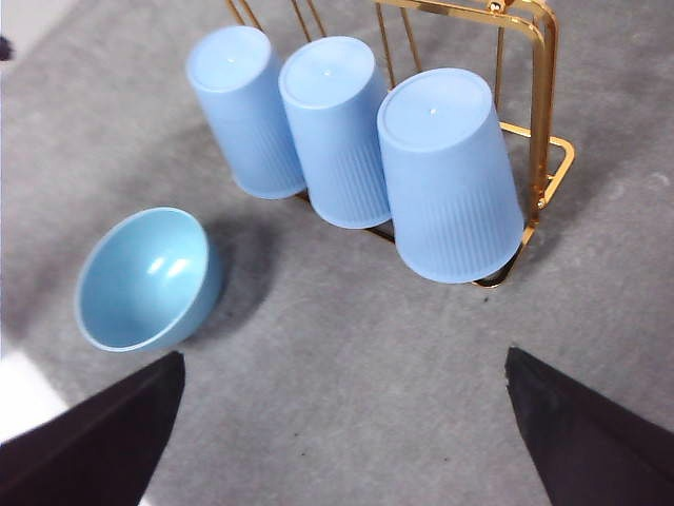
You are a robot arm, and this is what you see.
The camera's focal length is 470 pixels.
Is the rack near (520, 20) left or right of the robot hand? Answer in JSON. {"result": "right"}
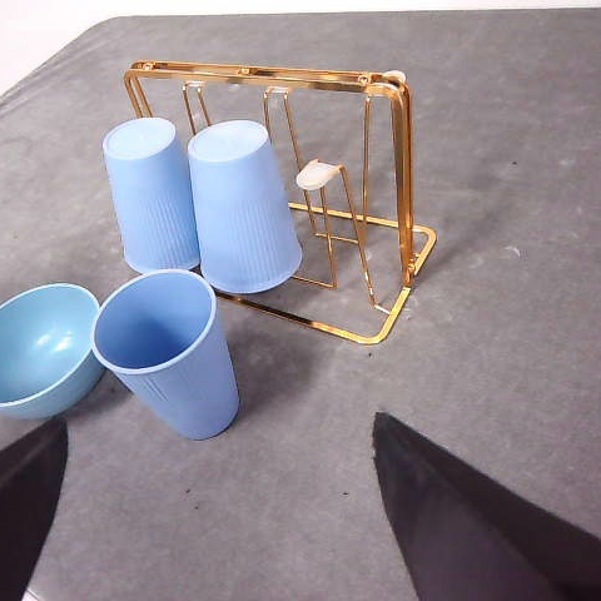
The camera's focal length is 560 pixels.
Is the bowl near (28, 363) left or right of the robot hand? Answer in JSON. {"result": "left"}
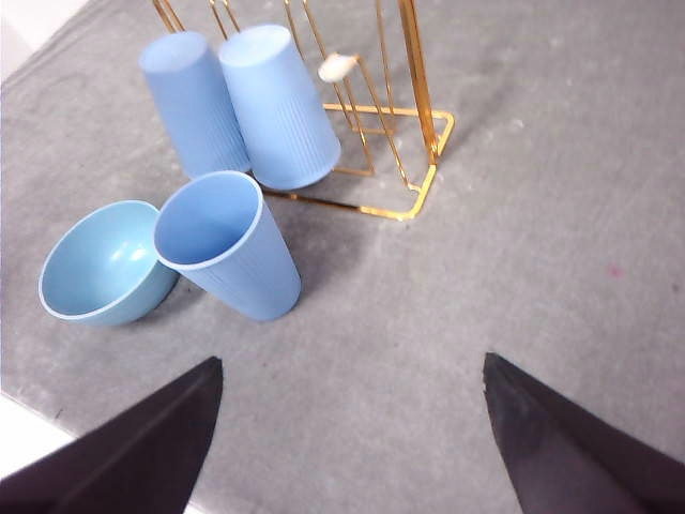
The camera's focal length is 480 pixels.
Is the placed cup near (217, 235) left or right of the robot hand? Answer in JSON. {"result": "left"}
